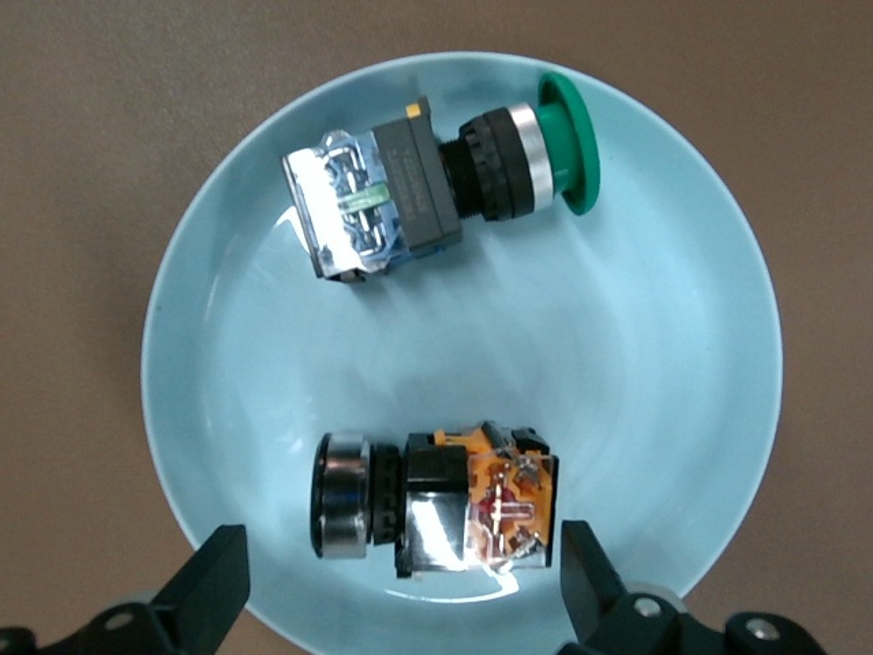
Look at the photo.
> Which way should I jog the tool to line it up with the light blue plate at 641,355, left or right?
It's right for the light blue plate at 641,355.
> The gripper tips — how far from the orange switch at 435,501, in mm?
It measures 28 millimeters.
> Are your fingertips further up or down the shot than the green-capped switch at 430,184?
In the shot, the fingertips appear further down.
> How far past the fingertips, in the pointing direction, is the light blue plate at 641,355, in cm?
Estimated 0.9 centimeters.
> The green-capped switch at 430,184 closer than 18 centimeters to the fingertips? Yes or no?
yes
